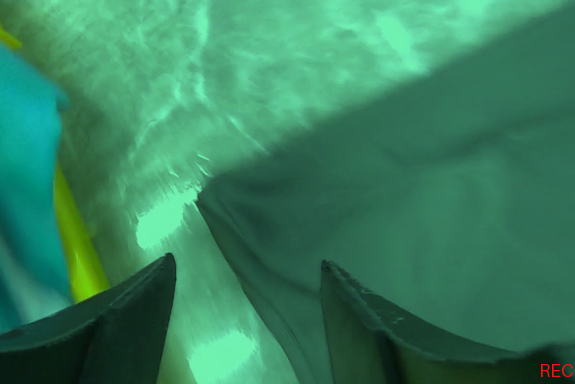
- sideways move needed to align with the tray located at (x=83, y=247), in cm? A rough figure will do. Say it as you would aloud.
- left by nine centimetres
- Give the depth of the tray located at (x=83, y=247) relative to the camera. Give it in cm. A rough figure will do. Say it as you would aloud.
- twenty-one centimetres
